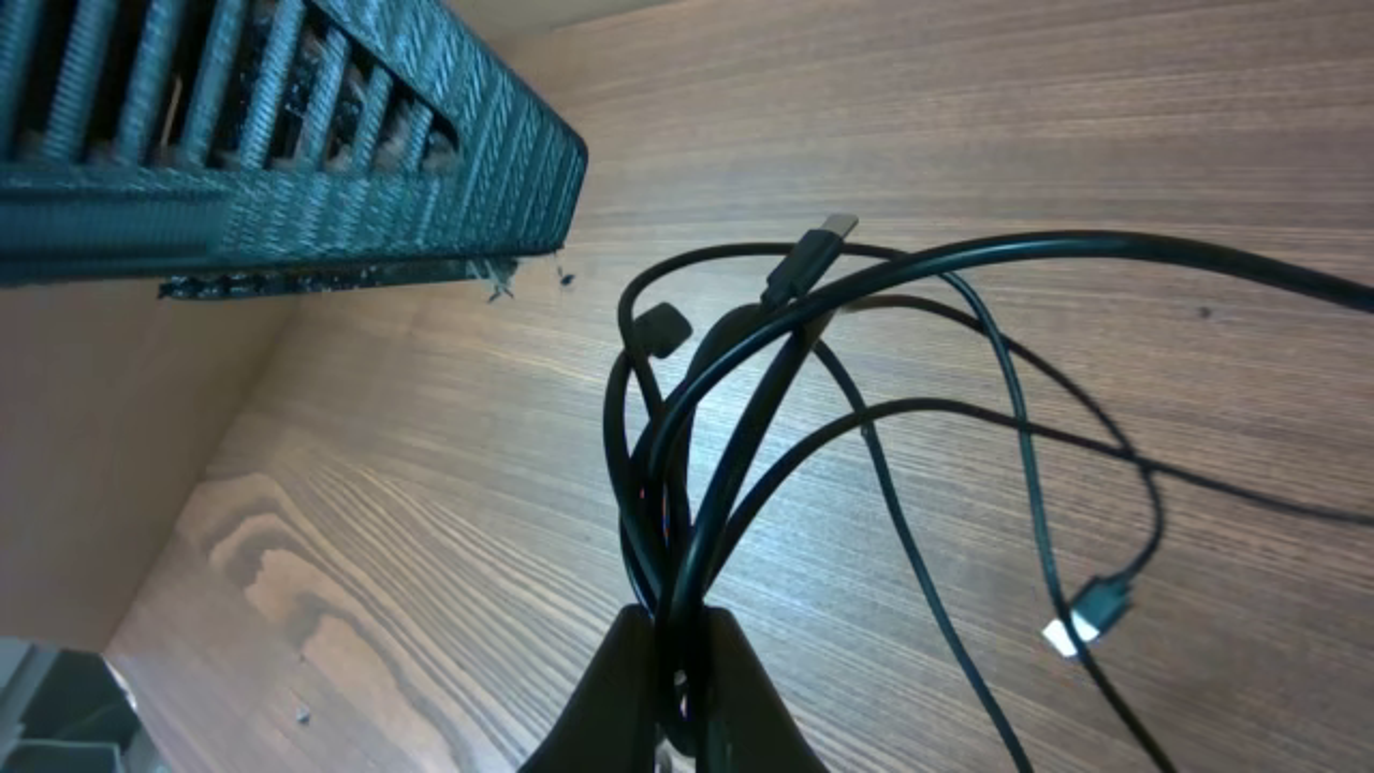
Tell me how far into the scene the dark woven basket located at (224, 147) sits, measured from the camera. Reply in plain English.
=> The image puts the dark woven basket located at (224, 147) at a depth of 68 millimeters.
